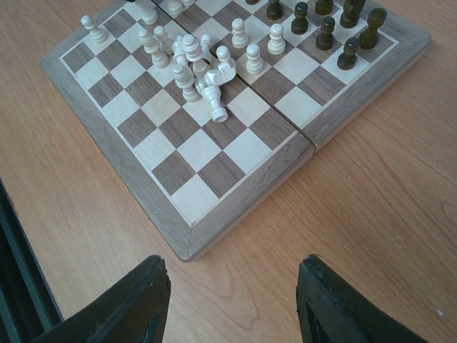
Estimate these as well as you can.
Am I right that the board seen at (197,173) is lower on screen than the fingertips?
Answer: No
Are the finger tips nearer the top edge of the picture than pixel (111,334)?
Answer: Yes
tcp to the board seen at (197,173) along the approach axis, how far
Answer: 14.5cm
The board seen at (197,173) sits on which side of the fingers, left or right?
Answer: Left
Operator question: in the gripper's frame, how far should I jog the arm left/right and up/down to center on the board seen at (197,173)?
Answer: Left 3.1cm, down 3.5cm
